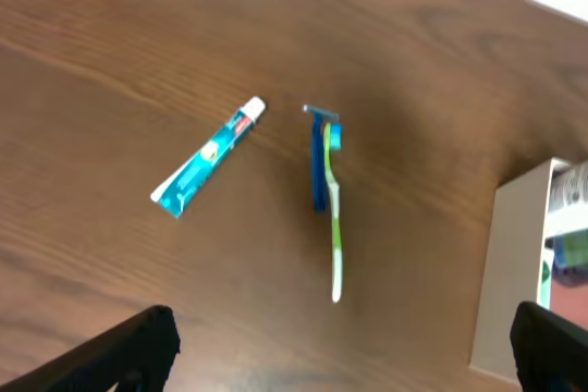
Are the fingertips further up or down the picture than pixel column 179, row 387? Up
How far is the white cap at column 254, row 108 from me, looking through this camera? 371 mm
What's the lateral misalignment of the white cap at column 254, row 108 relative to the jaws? Left by 86 mm
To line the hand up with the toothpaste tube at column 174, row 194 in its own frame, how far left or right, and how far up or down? Left by 157 mm, down by 77 mm
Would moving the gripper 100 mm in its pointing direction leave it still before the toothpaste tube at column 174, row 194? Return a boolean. True
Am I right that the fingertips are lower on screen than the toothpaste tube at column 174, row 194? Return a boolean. True
